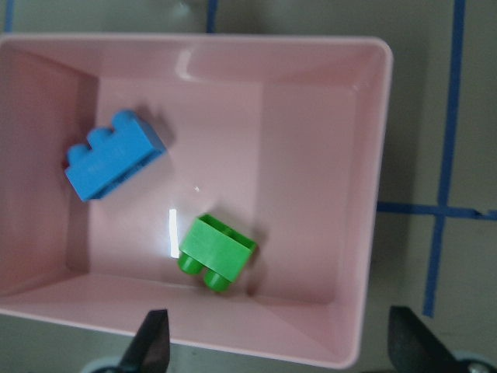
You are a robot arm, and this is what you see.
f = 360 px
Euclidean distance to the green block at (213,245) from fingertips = 19.7cm
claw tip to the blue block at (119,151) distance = 25.6cm
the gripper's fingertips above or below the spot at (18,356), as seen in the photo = above
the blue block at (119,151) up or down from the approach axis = up
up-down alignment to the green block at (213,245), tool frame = down by 2.0cm
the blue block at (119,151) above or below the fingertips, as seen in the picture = above
